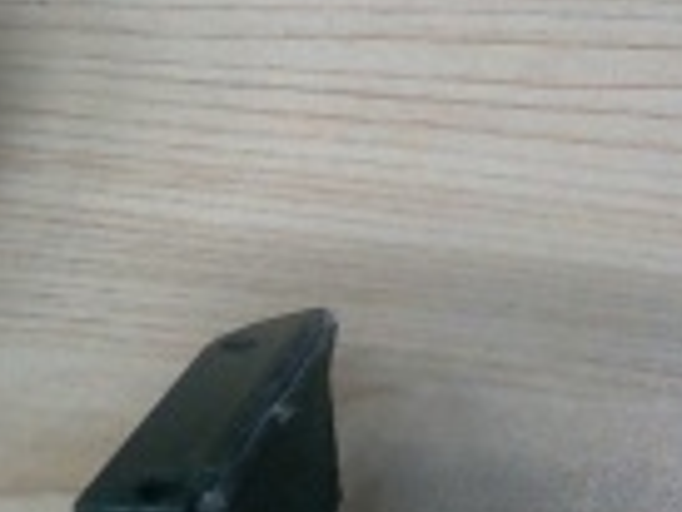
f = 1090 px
Please report the distance between the lens and the spot at pixel (594, 474). Measure in cm. Number only.
10.7
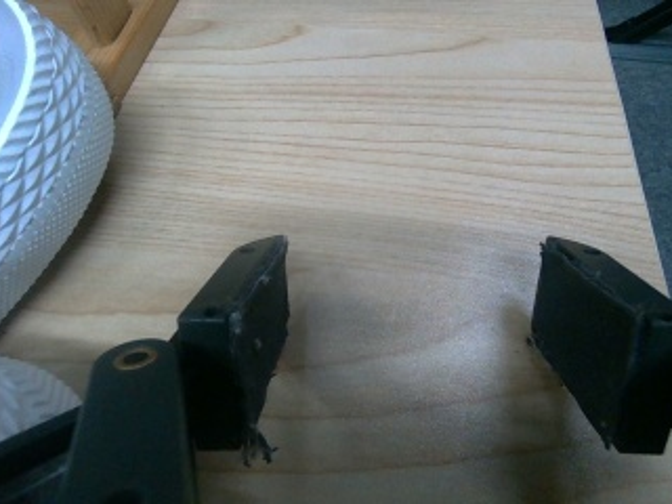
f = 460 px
Please report the distance between the lens and the spot at pixel (532, 78). Measure in cm. Number only.
14.6
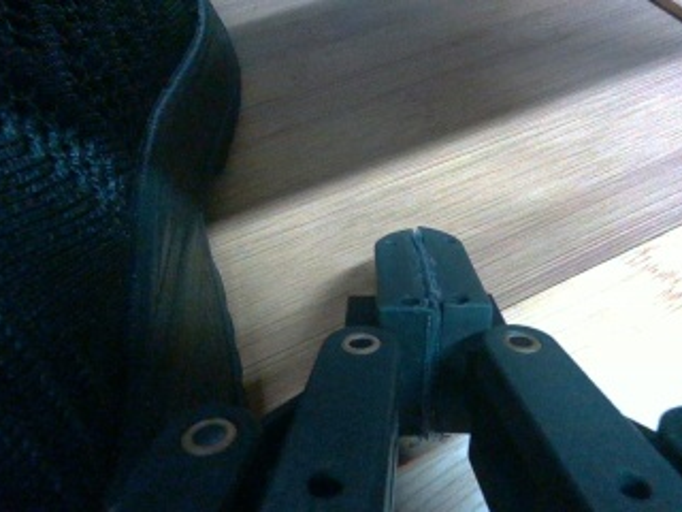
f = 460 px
Please report the distance between the lens and the spot at pixel (629, 84). Measure in cm. Number only.
14.8
